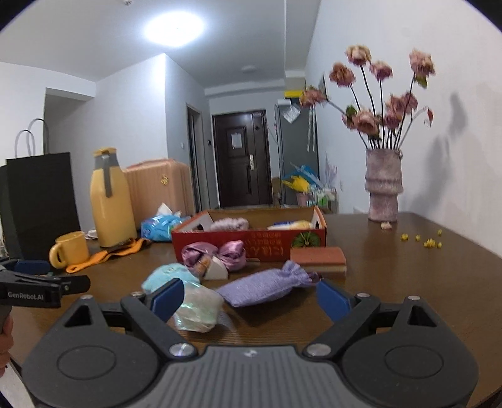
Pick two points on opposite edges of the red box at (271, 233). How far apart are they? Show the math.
Real span ≈ 32.1 cm
Edges: (171, 237), (326, 232)
Span in pixels = √((326 - 171)² + (237 - 232)²) = 155 px
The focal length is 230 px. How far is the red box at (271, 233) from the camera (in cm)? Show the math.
Distance from the camera = focal length · real span / span in pixels = 230 · 32.1 / 155 = 47.6 cm
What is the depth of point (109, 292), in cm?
36.5
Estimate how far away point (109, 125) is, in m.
2.728
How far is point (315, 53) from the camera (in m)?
2.153
